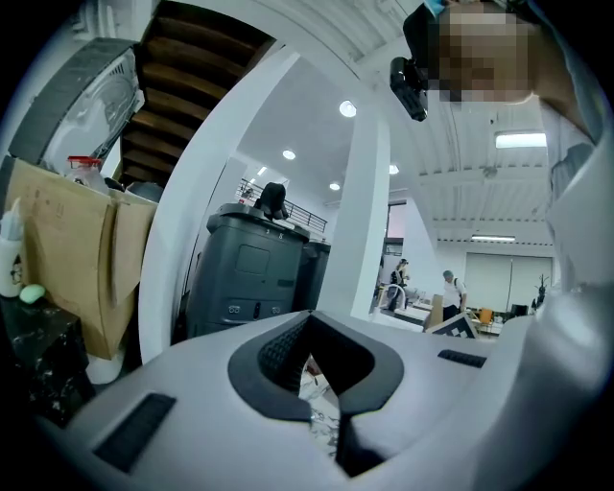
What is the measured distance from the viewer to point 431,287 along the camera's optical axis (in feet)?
13.151

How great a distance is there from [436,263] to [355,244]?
5.342 m

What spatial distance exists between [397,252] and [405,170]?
4.659 metres

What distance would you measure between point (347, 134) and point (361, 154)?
433.5 centimetres

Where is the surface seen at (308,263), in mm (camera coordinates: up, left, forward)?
(-167, 0, 1191)

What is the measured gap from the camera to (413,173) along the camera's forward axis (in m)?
1.814

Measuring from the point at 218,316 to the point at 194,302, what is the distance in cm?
16.0

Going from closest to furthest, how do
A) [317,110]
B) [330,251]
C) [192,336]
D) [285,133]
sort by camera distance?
1. [192,336]
2. [330,251]
3. [317,110]
4. [285,133]

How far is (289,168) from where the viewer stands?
6.150 m

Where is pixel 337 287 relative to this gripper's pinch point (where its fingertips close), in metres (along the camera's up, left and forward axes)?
(-0.192, -0.152, 0.666)

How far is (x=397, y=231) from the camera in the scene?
570.7 centimetres

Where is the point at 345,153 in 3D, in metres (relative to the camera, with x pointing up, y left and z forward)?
(3.333, -1.394, 4.813)

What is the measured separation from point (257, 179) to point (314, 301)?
640.2cm

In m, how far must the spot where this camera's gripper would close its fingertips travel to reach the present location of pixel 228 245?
0.622

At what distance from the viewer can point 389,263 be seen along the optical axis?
5664 millimetres

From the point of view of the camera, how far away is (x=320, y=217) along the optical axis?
7529 mm

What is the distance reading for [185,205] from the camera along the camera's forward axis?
0.415m

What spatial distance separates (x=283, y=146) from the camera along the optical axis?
4.981 meters

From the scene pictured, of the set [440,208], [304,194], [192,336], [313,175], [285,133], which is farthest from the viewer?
[304,194]

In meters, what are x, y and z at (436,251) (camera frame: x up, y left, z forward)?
(-0.302, -4.454, 4.094)

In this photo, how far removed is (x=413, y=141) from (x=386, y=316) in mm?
2140

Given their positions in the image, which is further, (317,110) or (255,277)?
(317,110)

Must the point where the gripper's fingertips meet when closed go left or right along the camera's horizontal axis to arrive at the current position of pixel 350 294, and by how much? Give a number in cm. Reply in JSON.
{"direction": "right", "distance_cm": 20.8}

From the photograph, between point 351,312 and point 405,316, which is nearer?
point 351,312

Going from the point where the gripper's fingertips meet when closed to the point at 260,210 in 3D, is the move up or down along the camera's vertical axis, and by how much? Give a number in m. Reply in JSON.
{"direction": "up", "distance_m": 0.204}

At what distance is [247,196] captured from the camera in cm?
572.6

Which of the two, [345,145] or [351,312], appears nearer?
[351,312]
